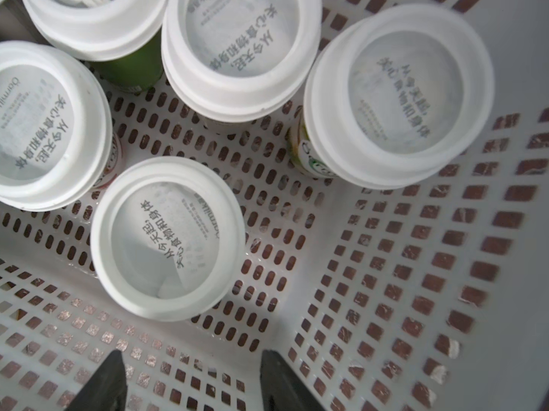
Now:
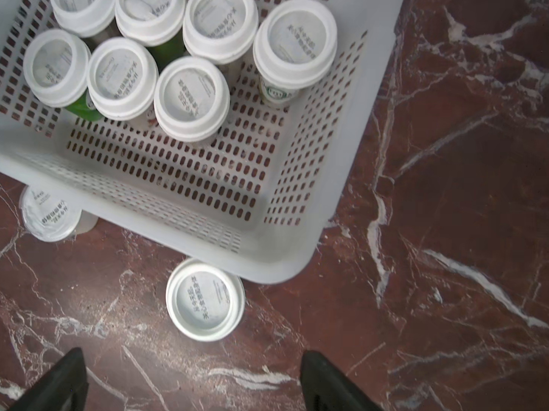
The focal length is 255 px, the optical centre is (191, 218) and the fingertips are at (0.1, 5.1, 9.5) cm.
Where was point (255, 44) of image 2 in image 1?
[313, 87]
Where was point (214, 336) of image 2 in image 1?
out of view
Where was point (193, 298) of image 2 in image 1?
out of view
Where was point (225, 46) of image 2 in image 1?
[248, 94]
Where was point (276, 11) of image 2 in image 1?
[369, 27]
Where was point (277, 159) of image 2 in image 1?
[309, 261]
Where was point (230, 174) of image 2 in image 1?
[231, 276]
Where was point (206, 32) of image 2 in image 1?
[208, 51]
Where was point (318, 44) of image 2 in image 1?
[436, 107]
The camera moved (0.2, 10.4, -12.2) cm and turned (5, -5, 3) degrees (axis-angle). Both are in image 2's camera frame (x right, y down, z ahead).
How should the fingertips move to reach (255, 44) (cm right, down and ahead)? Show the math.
Match in image 1: (313, 87)
Lens distortion: small
Without the rotation = (313, 87) rotated by (-5, 5, -3) degrees = (329, 102)
Shift in x = 329 - 255 = 74 px
Pixels from centre = 329 - 191 = 138 px
Depth = (focal length × move right - pixels from centre × move ahead) / shift = (255 × 0.2 - 138 × (-12.2)) / 74 = (51 - (-1683.6)) / 74 = 1734.6 / 74 = 23.4 cm
Right of the camera ≈ 5.9 cm
Down from the camera ≈ -15.0 cm
From the fingertips = (right, down, depth) - fingertips = (5.9, -15.0, 23.4) - (0.1, 5.1, 9.5) = (5.8, -20.1, 13.9) cm
Between the fingers? no
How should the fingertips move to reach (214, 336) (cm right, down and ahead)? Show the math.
Match in image 1: out of view, so can't triangulate
Depth by eye ≈ 22.2 cm
Right of the camera ≈ 2.0 cm
Down from the camera ≈ 9.6 cm
From the fingertips = (right, down, depth) - fingertips = (2.0, 9.6, 22.2) - (0.1, 5.1, 9.5) = (1.9, 4.5, 12.7) cm
Between the fingers? no
